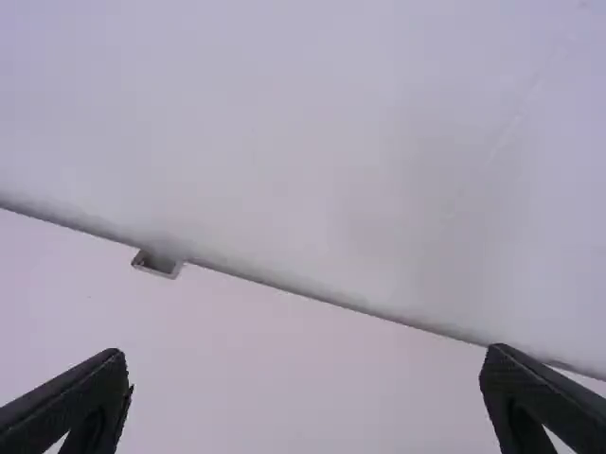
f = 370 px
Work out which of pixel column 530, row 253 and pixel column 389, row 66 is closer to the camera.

pixel column 389, row 66

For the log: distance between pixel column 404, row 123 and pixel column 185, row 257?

about 0.363 m

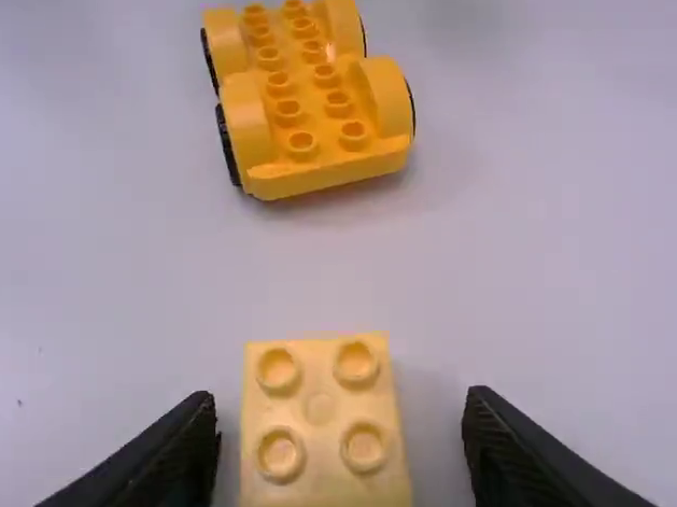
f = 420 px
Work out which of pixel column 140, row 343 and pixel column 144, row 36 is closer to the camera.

pixel column 140, row 343

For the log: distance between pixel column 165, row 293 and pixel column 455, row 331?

about 0.085 m

